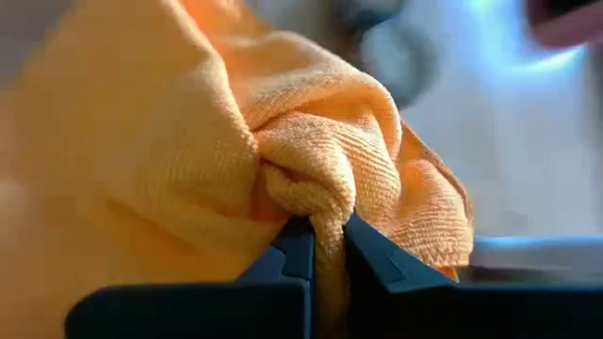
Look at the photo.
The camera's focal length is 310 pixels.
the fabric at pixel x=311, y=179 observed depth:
0.089 m.
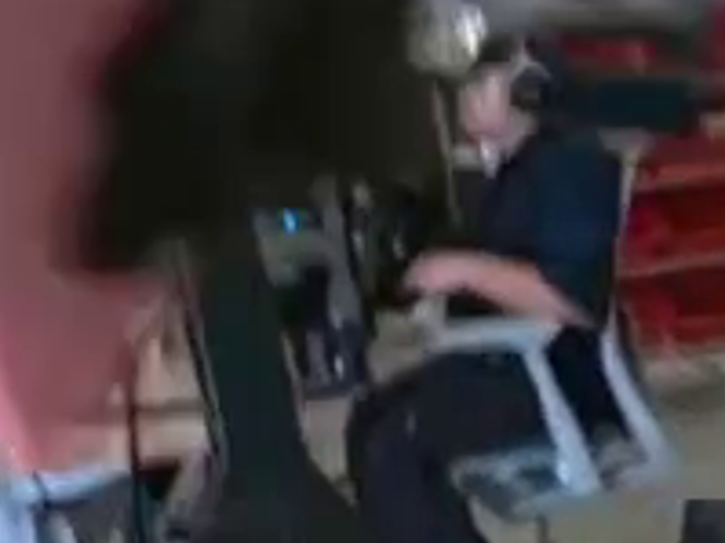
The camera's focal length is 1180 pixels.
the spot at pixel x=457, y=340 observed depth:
2.110 m.
